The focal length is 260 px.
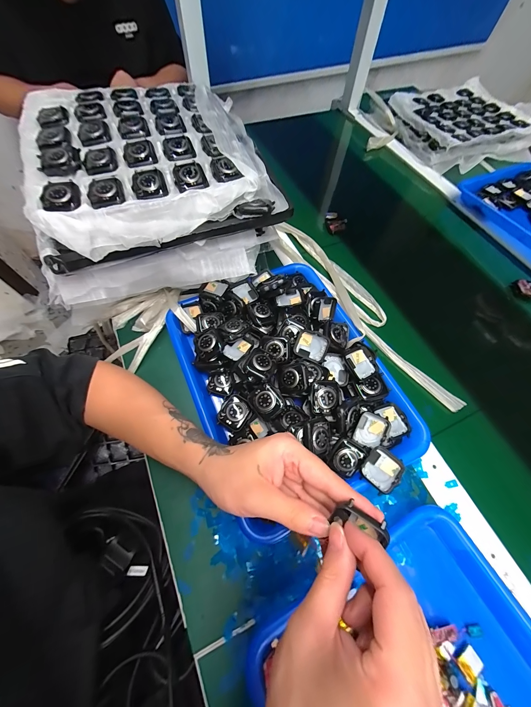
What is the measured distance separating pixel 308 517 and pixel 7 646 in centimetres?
25.7

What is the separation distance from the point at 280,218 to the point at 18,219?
1.455m

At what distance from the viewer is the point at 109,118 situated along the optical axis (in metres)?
0.360

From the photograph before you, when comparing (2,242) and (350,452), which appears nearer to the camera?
(350,452)

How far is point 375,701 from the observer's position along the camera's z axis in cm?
11.0

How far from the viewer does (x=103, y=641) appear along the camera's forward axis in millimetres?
275

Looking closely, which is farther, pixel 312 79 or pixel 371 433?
pixel 312 79

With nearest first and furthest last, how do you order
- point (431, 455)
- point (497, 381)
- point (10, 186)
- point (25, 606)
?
point (25, 606) < point (431, 455) < point (497, 381) < point (10, 186)

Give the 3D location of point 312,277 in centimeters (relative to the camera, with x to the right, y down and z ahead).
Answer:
(8.0, -13.0, 43.8)

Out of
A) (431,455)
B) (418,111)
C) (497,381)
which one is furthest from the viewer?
(497,381)

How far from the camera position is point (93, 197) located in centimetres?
29.9

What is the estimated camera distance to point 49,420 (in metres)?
0.263

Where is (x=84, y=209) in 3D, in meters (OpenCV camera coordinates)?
(-0.205, -0.163, 0.293)

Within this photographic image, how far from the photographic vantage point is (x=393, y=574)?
142 millimetres

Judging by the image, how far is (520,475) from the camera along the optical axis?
0.509 metres

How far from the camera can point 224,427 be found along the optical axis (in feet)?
1.070

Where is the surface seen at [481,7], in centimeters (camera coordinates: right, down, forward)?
(88.6, -142.6, 106.1)

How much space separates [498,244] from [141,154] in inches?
26.49

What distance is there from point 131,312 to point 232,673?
0.439 m

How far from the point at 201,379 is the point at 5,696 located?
0.292 metres

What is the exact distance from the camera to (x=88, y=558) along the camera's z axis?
0.317m

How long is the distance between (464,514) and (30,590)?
45.3 cm

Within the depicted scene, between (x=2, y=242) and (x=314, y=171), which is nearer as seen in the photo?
(x=314, y=171)
